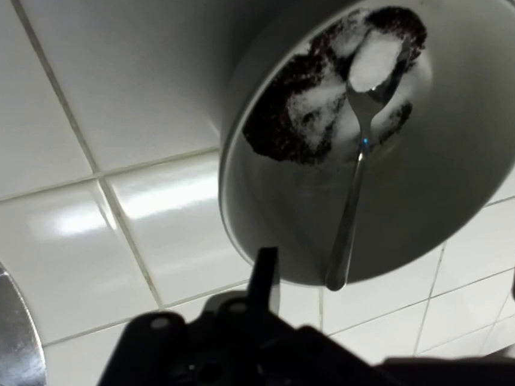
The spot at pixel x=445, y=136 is 1 inch above the work surface.
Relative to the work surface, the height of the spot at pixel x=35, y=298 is 0 inches.
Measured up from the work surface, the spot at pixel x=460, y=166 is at 2 inches.
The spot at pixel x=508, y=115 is 2 inches above the work surface.
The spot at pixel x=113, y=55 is 0 inches above the work surface.
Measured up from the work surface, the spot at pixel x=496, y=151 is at 2 inches.
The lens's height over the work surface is 7 inches.
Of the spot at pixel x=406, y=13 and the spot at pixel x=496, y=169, the spot at pixel x=496, y=169 is higher.
